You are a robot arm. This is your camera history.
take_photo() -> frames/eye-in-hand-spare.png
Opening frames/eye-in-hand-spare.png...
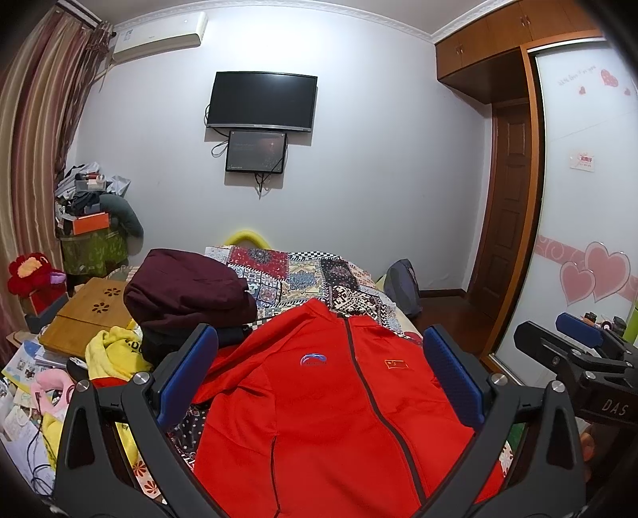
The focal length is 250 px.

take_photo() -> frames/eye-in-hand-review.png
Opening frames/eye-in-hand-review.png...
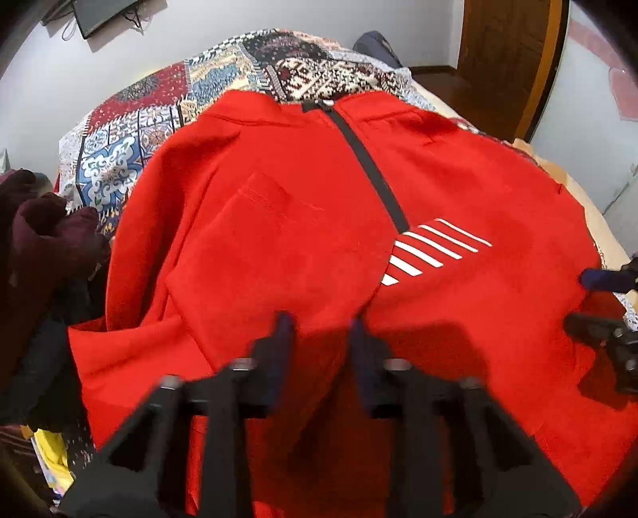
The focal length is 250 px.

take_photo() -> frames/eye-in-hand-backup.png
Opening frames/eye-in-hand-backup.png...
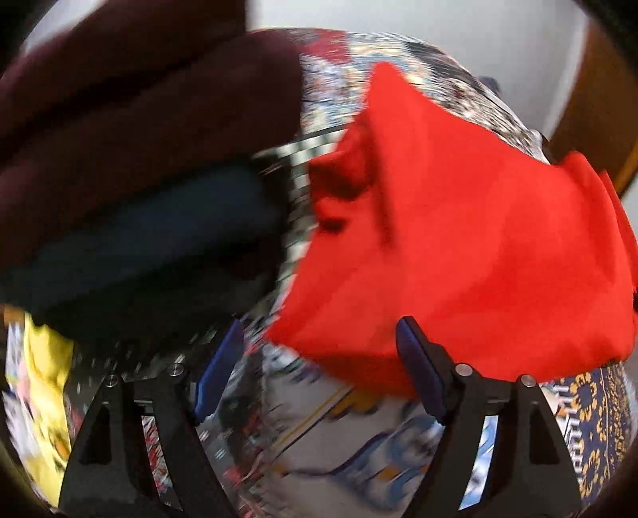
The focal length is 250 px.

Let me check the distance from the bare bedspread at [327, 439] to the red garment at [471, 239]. My estimate is 0.14 meters.
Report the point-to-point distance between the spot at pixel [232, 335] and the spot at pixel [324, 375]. approx 0.05 meters
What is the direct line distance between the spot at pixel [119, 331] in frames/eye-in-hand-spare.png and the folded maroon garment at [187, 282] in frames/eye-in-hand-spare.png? About 0.30 meters, straight-line.
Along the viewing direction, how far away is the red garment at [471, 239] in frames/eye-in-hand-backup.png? Roughly 0.14 meters from the viewpoint.
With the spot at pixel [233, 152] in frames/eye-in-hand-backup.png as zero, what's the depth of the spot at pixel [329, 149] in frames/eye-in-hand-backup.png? Looks like 0.14 meters.
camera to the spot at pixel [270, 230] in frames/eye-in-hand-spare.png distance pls Looks like 1.72 meters.
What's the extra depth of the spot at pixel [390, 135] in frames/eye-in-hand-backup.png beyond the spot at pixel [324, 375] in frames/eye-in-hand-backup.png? That's about 0.04 meters.
